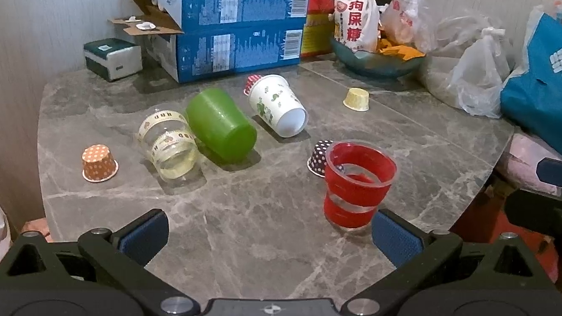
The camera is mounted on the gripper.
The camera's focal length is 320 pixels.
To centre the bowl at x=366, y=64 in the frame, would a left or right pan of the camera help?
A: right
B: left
A
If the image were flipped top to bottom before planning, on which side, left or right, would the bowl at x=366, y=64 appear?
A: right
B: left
A
